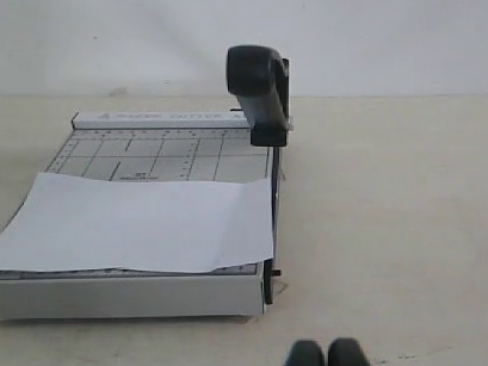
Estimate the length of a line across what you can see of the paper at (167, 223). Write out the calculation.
Real size ≈ 17.8 cm
Edge pixels: (10, 222), (271, 224)
Apparent size = √((271 - 10)² + (224 - 222)²) = 261 px
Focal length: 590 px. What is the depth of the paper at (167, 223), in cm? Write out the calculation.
Depth = focal length × real size / apparent size = 590 × 17.8 / 261 = 40.2 cm
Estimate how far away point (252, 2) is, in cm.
61.5
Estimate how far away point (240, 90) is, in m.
0.312
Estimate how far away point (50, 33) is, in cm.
63.6
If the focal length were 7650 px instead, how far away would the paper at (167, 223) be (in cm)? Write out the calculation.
Depth = focal length × real size / apparent size = 7650 × 17.8 / 261 = 521.7 cm
